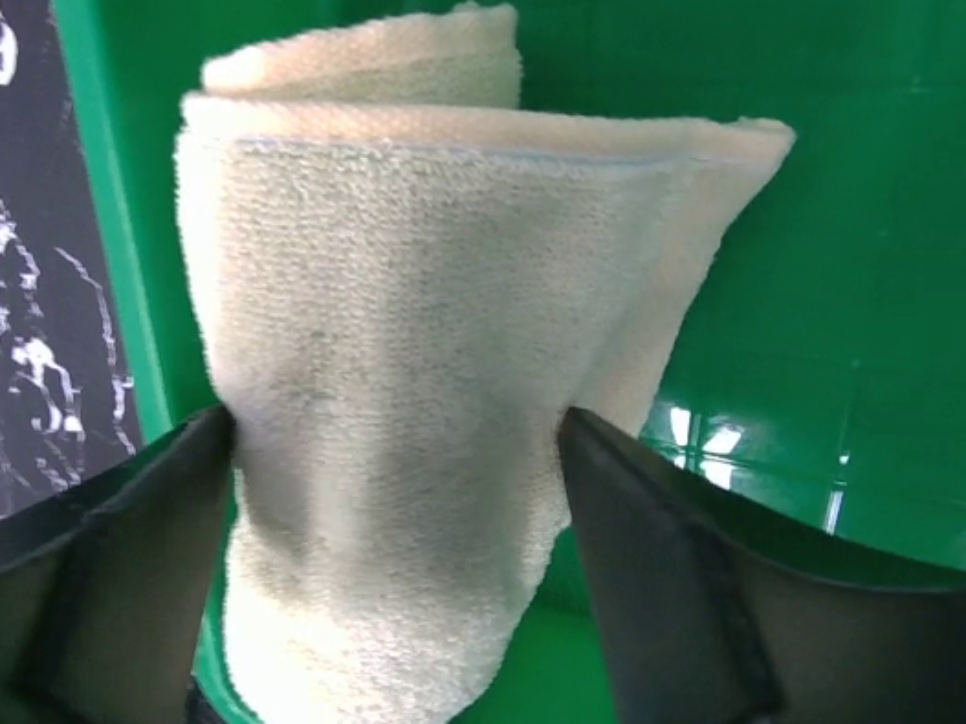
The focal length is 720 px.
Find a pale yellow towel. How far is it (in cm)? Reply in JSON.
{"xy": [396, 358], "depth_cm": 11.7}
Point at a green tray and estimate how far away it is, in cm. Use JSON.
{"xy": [836, 248], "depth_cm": 13.1}
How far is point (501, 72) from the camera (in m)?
0.12
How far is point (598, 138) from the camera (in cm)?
10.6
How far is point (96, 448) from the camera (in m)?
0.28
